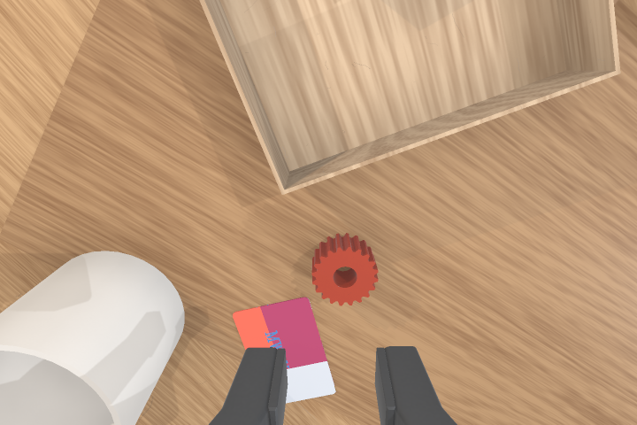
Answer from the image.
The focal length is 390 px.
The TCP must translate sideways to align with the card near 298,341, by 0.021 m to the left.
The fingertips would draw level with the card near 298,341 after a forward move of 0.133 m.
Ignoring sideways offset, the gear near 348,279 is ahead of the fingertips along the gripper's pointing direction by 0.126 m.
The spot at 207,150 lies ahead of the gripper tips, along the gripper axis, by 0.139 m.
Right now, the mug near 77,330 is 0.140 m from the gripper tips.
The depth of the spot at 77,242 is 0.249 m.
